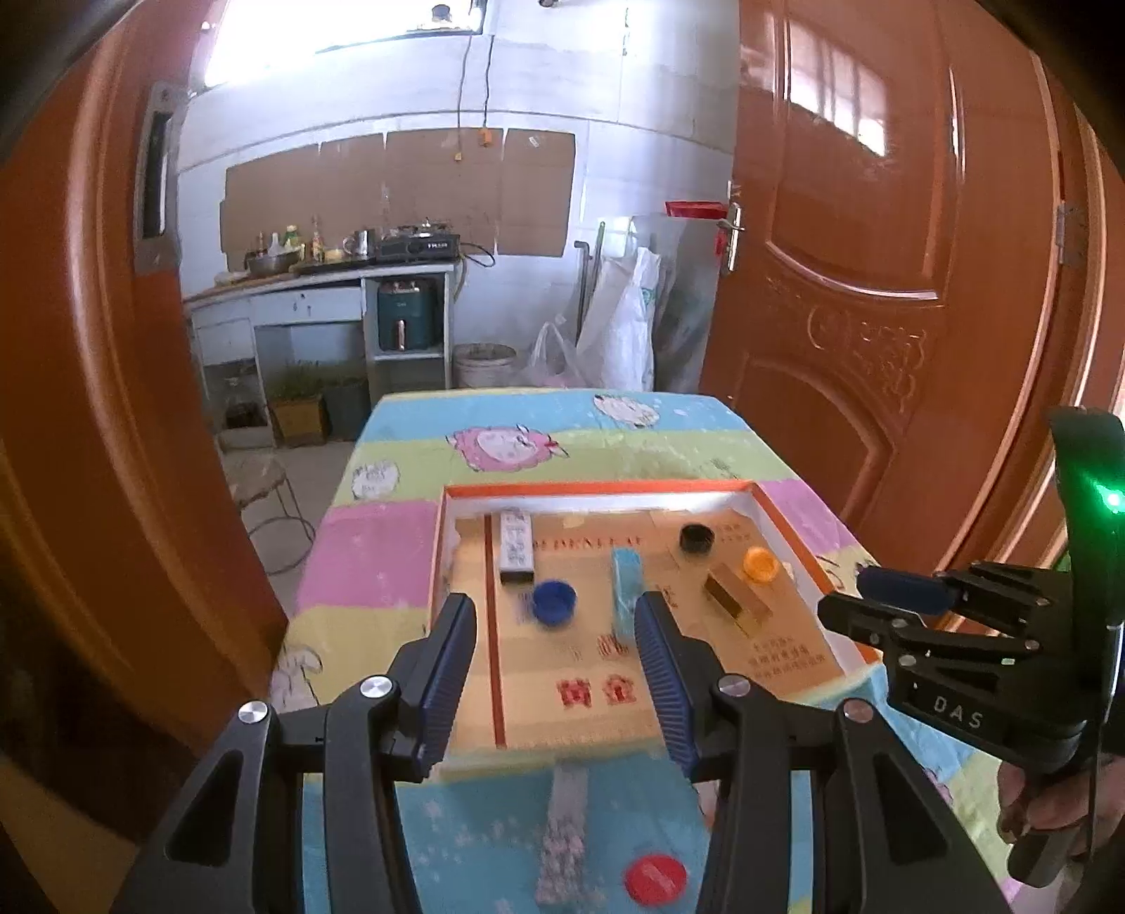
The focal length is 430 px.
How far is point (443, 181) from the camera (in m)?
1.58
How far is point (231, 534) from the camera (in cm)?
20.5
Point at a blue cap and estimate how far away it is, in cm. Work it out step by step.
Position in the image: (553, 597)
Edge pixels: (554, 580), (554, 626)
Size in the image = 626 - 580 = 46 px
True size ≈ 3.2 cm
Depth = focal length × true size / size in the image = 430 × 3.2 / 46 = 29.9 cm
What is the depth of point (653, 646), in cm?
10.0
